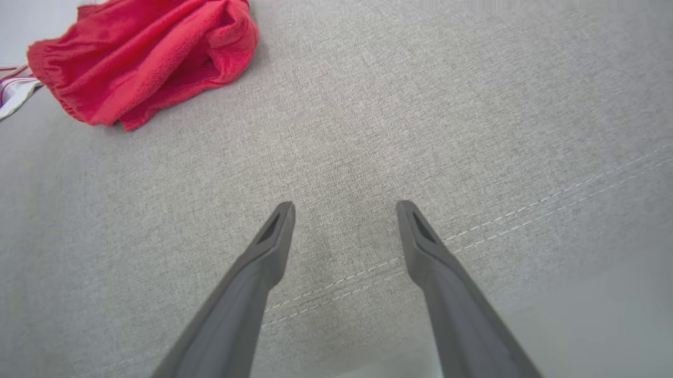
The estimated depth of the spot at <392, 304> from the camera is 12.8 centimeters.
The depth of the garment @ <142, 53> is 17.5 centimeters.
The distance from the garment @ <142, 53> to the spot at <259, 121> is 9.8 centimeters.
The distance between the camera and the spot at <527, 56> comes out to 14.7 centimeters.
